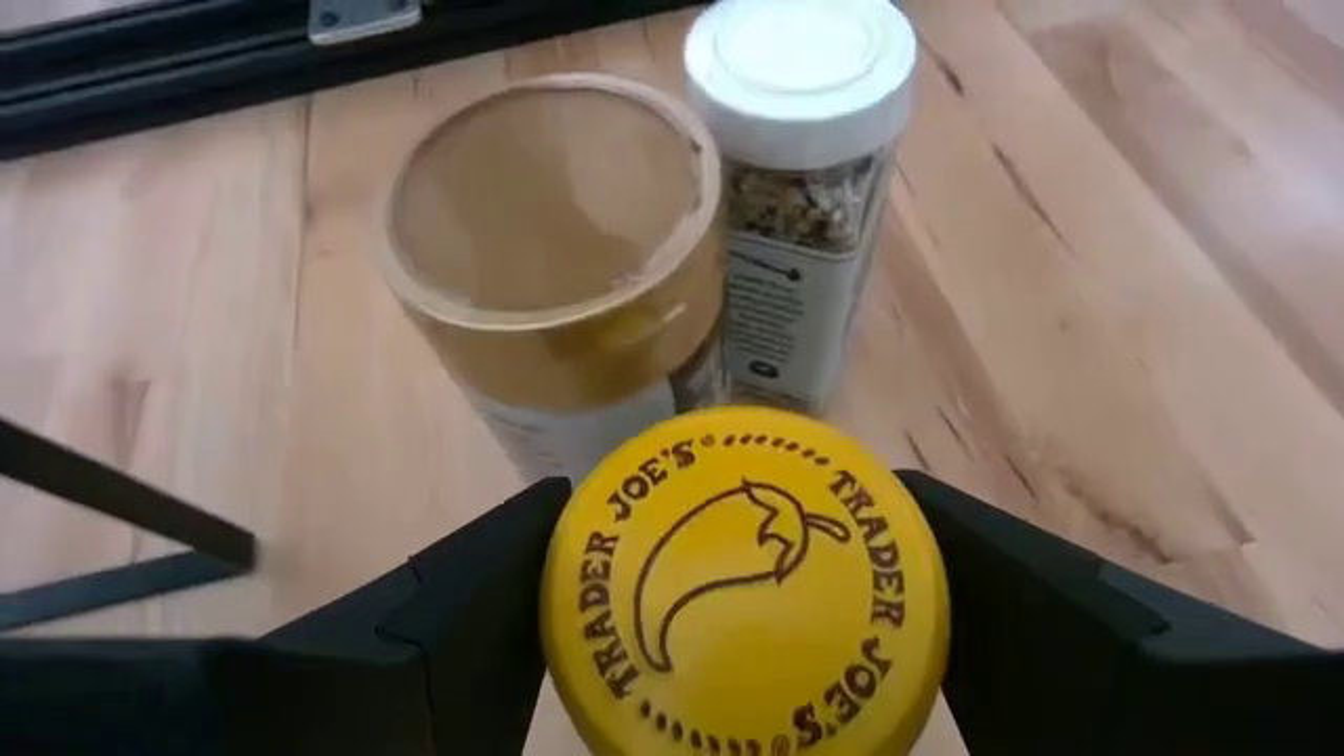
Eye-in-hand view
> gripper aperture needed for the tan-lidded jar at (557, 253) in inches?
2.2 inches
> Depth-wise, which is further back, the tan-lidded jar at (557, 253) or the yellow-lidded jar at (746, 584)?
the tan-lidded jar
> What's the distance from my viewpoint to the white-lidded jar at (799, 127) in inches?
4.8 inches
